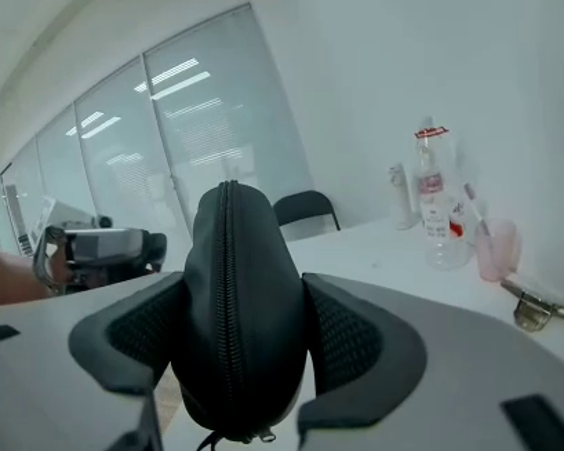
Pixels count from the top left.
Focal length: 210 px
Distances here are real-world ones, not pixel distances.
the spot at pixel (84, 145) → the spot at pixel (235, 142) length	1.79 m
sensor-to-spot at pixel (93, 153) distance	1.57 m
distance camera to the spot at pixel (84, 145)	1.54 m
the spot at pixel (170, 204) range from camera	1.69 m
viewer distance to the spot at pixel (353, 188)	1.51 m
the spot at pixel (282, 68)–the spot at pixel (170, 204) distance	1.48 m
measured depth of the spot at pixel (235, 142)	1.49 m
